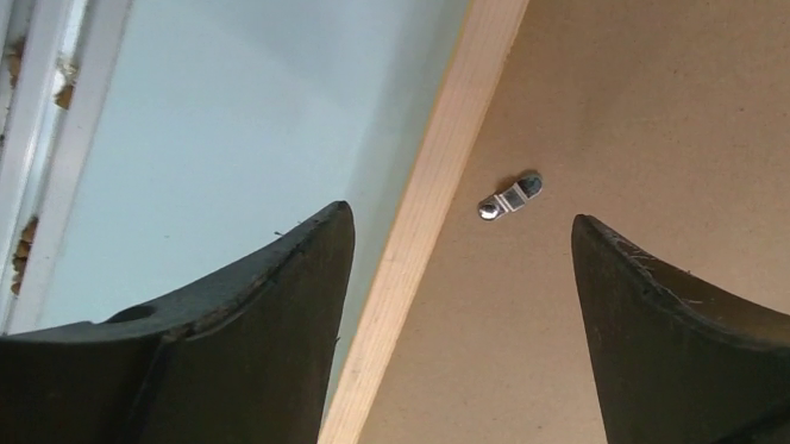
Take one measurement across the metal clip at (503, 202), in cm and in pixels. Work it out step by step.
Real span ≈ 2.4 cm
Opposite edges: (481, 216), (541, 179)
Span in the image = √((541 − 481)² + (216 − 179)²) = 70 px
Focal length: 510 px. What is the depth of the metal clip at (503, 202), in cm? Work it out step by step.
Distance = focal length × real span / span in the image = 510 × 2.4 / 70 = 17.5 cm
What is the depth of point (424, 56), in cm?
16.0
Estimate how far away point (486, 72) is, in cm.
14.3
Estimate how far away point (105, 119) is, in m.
0.172
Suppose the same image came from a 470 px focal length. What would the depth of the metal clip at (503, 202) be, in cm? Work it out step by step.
Distance = focal length × real span / span in the image = 470 × 2.4 / 70 = 16.1 cm
